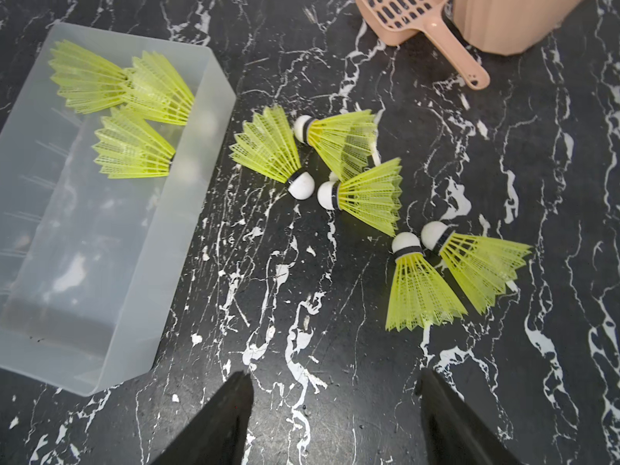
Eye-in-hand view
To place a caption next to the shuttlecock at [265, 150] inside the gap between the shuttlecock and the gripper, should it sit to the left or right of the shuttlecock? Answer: Right
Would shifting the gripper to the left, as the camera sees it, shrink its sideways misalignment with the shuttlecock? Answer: Yes
